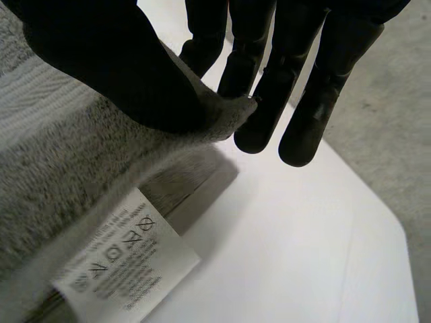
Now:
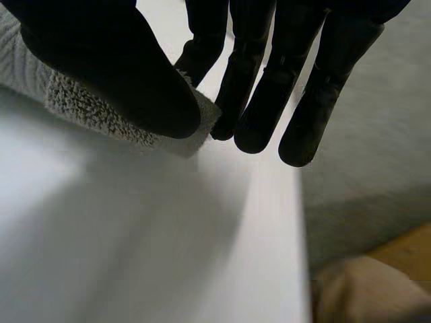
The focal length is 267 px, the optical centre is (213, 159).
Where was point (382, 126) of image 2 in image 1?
out of view
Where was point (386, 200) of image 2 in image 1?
out of view
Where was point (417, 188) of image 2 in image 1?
out of view
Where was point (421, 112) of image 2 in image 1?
out of view
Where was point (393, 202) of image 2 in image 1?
out of view
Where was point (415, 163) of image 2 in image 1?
out of view
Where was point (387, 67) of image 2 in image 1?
out of view
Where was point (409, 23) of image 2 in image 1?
out of view
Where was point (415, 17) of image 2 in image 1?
out of view
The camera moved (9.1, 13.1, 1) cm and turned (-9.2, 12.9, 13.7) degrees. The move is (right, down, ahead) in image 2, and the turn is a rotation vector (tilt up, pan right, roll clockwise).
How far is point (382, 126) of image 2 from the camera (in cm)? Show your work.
Same point in image 1: out of view, so can't triangulate
Depth by eye ~ 63.1 cm
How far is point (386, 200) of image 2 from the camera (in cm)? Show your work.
Same point in image 1: out of view, so can't triangulate
Depth by eye ~ 72.7 cm
